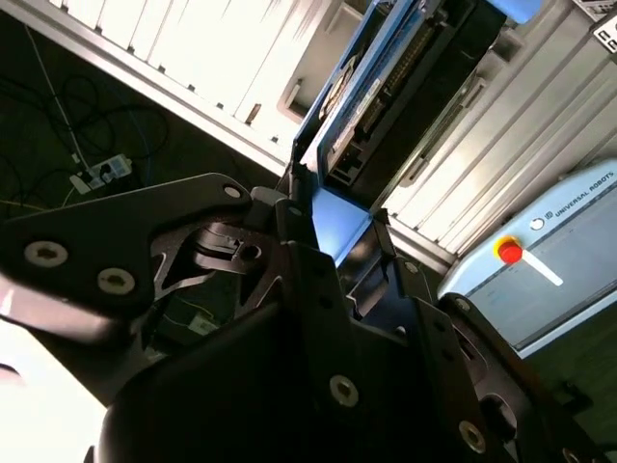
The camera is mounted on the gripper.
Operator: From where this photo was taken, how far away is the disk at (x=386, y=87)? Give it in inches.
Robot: It's roughly 4.9 in from the lens.
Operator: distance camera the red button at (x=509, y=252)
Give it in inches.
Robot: Around 20.0 in.
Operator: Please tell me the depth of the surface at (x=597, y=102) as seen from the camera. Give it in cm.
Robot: 46.8 cm.
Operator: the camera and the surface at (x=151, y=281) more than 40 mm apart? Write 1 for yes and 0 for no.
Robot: 1
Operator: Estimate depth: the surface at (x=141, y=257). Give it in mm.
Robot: The depth is 74 mm.
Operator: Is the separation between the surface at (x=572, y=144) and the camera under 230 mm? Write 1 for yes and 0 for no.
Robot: 0
